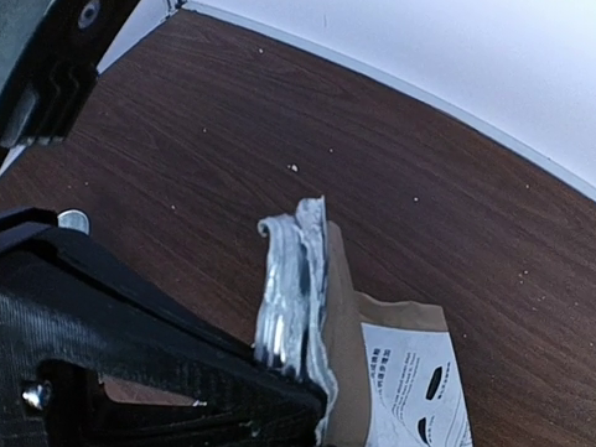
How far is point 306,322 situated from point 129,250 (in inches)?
15.20

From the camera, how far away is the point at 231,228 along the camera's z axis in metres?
0.441

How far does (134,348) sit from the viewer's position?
0.075m

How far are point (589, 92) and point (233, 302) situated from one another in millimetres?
442

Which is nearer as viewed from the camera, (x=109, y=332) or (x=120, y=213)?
(x=109, y=332)

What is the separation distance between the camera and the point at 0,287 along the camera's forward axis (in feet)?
0.205

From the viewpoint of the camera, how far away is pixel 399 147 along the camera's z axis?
0.477 metres

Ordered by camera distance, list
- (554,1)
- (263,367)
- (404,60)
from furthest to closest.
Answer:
(404,60), (554,1), (263,367)

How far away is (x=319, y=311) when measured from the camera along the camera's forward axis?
0.099 meters

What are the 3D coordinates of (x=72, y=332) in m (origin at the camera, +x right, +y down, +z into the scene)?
(-0.042, 0.020, 0.069)

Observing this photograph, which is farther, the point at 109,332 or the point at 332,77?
the point at 332,77

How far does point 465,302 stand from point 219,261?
0.823 ft

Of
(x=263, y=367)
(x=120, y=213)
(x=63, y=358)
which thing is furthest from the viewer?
(x=120, y=213)

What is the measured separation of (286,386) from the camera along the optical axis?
0.091m

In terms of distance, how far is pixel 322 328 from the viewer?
9.9 centimetres

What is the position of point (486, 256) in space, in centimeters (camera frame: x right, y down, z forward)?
(19.7, 3.4, 41.0)

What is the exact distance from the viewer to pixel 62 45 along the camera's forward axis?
0.071m

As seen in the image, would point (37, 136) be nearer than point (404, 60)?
Yes

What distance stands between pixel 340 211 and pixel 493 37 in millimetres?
263

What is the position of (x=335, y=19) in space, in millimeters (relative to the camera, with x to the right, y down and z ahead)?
(50, -277, 523)

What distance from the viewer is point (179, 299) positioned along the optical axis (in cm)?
40.7

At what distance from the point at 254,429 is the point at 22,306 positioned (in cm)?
5.8

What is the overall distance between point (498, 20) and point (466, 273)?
274 mm
